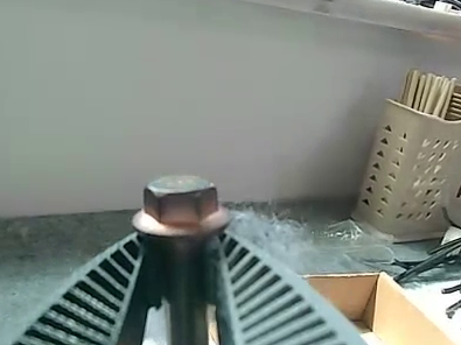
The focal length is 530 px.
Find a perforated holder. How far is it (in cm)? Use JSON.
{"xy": [428, 160], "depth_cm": 59.4}
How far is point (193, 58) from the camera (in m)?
0.535
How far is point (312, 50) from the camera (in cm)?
60.1
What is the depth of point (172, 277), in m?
0.118
